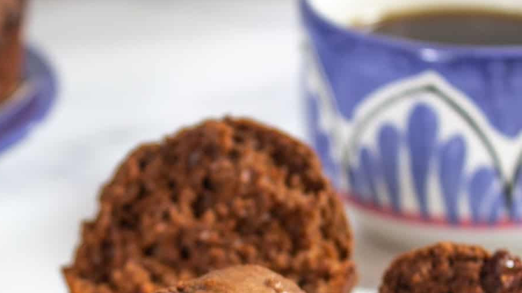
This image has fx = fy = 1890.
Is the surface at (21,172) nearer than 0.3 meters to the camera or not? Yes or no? No.
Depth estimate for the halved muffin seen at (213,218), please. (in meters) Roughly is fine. Roughly 0.43 meters.
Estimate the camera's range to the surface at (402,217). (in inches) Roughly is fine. Roughly 19 inches.
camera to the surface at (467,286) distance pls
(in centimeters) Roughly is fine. Roughly 38 centimeters.
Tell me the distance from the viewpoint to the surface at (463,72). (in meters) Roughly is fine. Roughly 0.46 meters.
